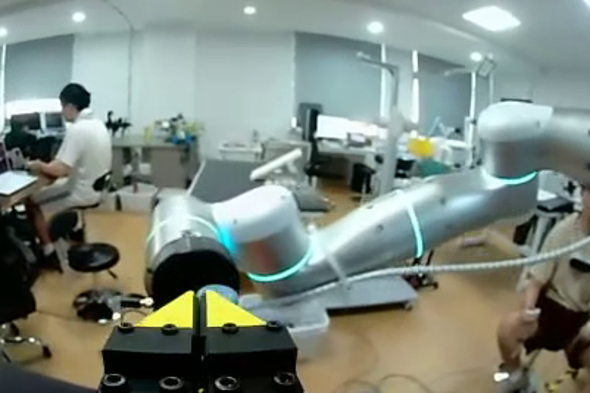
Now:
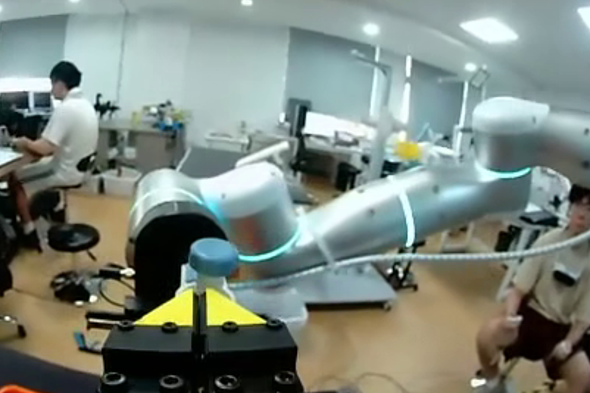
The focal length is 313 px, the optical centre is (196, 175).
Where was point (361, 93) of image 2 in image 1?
[370, 93]
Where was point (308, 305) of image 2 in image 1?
[329, 311]
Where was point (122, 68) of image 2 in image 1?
[132, 83]
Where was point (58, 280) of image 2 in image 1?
[80, 299]
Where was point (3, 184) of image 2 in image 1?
[21, 207]
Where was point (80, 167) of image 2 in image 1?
[96, 186]
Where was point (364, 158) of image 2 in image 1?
[377, 157]
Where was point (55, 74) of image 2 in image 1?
[64, 96]
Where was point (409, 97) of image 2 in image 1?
[418, 93]
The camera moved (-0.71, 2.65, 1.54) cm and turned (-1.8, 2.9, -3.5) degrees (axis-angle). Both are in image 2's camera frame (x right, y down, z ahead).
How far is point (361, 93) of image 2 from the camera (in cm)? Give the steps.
Match in image 1: (370, 93)
Lens distortion: too large to triangulate
Estimated depth: about 472.1 cm
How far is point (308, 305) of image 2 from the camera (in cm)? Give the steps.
Match in image 1: (329, 311)
Lens distortion: too large to triangulate
Estimated depth: about 178.3 cm
